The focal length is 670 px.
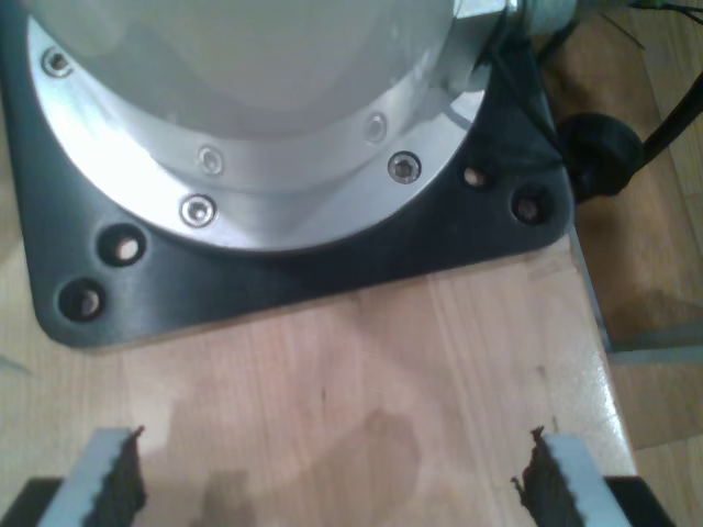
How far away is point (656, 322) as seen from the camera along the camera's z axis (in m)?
0.907

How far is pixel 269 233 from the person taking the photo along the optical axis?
0.555 ft

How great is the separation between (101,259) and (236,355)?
0.043 meters

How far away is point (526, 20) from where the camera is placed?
155 millimetres

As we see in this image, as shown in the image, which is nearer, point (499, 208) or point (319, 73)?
point (319, 73)

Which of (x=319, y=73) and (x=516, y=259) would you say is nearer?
(x=319, y=73)

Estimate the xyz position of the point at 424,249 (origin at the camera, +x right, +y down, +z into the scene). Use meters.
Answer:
(0.020, -0.005, 0.182)

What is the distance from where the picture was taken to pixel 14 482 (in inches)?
6.80

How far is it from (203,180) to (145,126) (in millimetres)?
20

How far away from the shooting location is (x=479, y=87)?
177 millimetres

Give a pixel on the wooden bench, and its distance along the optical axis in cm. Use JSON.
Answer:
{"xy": [364, 372], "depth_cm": 18.1}

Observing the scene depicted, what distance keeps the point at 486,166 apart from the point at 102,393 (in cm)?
12.0

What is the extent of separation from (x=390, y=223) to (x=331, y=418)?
5.5 centimetres

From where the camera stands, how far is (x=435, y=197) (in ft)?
0.604

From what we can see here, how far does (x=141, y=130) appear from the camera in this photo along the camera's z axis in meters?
0.159

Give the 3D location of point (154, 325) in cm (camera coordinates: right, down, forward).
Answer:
(-5.2, 1.5, 17.6)

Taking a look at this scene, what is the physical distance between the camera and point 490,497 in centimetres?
17.8

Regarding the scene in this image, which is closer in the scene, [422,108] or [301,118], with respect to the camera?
[301,118]
